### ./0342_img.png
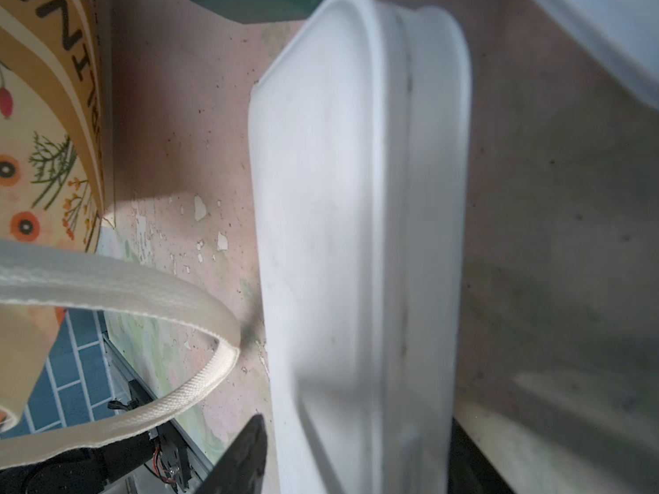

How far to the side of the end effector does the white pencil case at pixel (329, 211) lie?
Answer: Left: 0.4 cm.
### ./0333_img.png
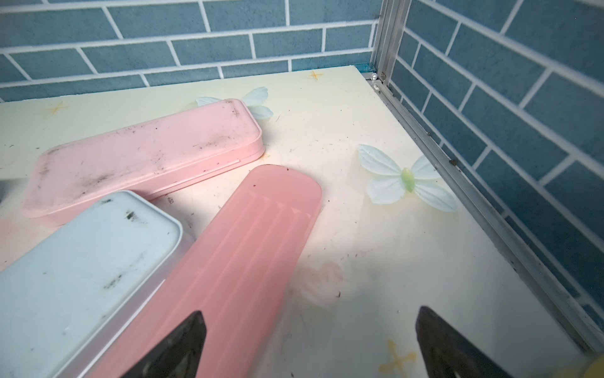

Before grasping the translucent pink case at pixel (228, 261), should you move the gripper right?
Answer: No.
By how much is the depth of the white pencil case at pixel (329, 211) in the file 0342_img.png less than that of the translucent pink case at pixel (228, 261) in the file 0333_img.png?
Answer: 9.0 cm.
